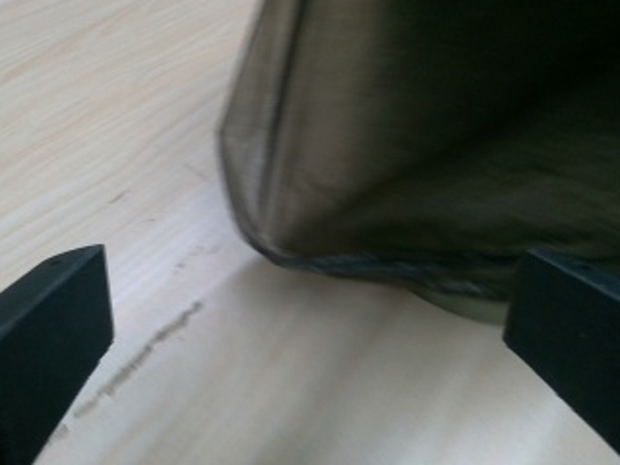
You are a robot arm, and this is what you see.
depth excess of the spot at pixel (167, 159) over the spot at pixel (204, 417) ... 0.079 meters
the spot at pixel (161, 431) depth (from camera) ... 0.165 meters
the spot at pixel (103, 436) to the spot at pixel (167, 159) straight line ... 0.155 meters
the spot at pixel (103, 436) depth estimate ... 0.160 meters
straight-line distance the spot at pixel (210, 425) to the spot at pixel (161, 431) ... 0.020 meters
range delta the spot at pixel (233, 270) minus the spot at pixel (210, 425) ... 0.043 meters
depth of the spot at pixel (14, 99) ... 0.263 meters
